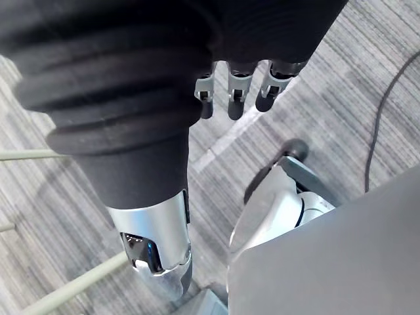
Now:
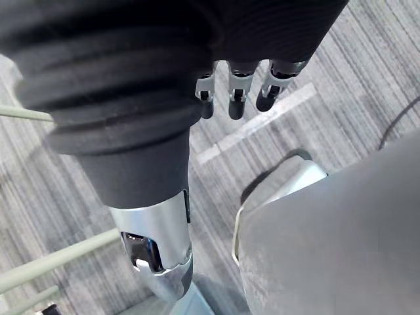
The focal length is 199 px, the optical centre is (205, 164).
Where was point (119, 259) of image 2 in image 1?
[136, 279]
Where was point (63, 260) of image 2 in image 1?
[78, 290]
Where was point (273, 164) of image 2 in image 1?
[269, 159]
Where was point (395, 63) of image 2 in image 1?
[375, 33]
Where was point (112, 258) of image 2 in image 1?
[130, 279]
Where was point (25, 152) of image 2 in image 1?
[33, 190]
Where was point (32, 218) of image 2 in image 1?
[50, 252]
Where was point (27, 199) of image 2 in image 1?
[42, 234]
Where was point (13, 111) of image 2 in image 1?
[15, 154]
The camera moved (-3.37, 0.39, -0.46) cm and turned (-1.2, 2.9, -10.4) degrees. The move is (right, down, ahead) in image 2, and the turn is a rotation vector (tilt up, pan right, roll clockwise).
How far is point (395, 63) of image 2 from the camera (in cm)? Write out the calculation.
In image 1: (375, 33)
Lens distortion: small
Without the rotation = (375, 33) rotated by (1.2, -2.9, 10.4) degrees = (380, 64)
Parallax in x = 380 - 395 = -15 px
Pixels from centre = 380 - 205 = 175 px
Depth = (focal length · move right - pixels from centre · move ahead) / parallax = (199 · (-3.37) - 175 · (-0.46)) / (-15) = (-670.63 - (-80.5)) / (-15) = -590.13 / (-15) = 39.3 cm
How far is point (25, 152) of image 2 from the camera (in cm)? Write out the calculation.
In image 1: (33, 190)
Lens distortion: small
Without the rotation = (33, 190) rotated by (1.2, -2.9, 10.4) degrees = (13, 153)
Parallax in x = 13 - 25 = -12 px
Pixels from centre = 13 - 205 = -192 px
Depth = (focal length · move right - pixels from centre · move ahead) / parallax = (199 · (-3.37) - (-192) · (-0.46)) / (-12) = (-670.63 - 88.32) / (-12) = -758.95 / (-12) = 63.2 cm
